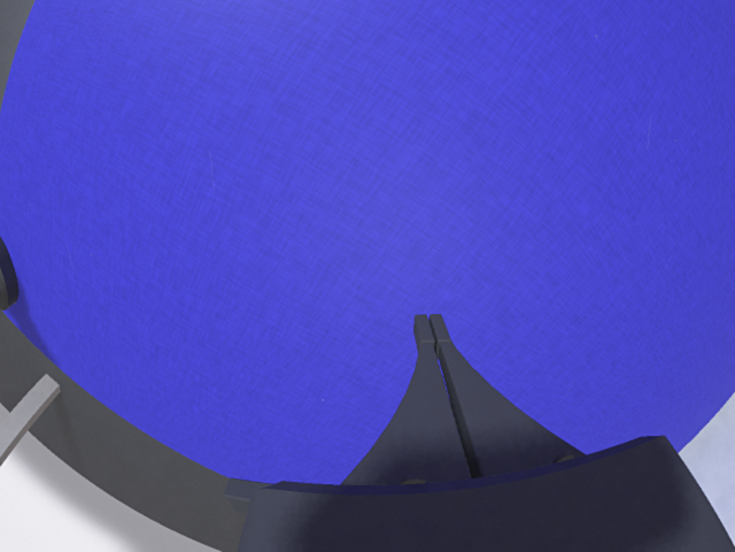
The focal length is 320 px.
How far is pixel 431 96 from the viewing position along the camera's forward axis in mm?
136

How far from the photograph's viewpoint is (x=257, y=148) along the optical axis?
148 millimetres

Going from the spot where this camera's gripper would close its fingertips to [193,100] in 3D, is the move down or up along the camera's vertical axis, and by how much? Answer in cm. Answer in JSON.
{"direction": "up", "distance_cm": 11.4}

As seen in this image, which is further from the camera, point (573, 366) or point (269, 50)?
point (573, 366)

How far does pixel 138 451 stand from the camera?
173.8 cm

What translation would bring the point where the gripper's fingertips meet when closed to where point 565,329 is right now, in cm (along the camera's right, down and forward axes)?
(10.9, 1.6, 5.1)

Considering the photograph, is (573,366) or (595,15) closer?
(595,15)

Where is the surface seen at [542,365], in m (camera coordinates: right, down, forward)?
(0.126, 0.064, 0.203)

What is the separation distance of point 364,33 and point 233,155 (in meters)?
0.090

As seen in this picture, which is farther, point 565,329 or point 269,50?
point 565,329

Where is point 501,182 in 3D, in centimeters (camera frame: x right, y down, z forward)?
(6.9, -4.9, 15.2)

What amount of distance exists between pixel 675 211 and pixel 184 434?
1.490 feet

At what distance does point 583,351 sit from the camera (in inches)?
7.80

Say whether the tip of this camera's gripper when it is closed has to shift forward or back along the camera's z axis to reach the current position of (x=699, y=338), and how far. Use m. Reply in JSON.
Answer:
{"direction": "forward", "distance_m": 0.059}

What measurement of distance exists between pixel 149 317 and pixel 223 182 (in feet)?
0.392

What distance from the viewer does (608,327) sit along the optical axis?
0.621ft

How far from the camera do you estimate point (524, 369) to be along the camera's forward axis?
8.04 inches

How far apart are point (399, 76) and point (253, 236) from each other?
0.112 metres

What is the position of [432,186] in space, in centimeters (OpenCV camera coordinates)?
(3.3, -4.5, 15.5)

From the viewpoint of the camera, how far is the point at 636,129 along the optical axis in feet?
0.433

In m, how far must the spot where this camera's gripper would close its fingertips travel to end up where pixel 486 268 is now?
0.058

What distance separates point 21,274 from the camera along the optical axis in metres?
0.183

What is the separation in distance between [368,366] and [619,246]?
0.607ft

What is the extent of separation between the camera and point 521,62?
0.125 meters

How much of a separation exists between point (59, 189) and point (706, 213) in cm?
49.3
